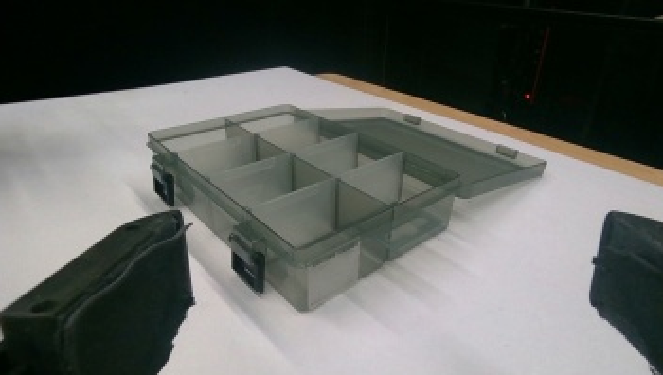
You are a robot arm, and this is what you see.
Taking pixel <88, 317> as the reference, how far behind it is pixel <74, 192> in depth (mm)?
266 millimetres
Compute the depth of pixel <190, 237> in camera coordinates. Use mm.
270 millimetres
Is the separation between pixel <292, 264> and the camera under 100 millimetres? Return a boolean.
False
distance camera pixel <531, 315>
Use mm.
214 millimetres
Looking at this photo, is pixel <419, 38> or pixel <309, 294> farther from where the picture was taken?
Pixel <419, 38>
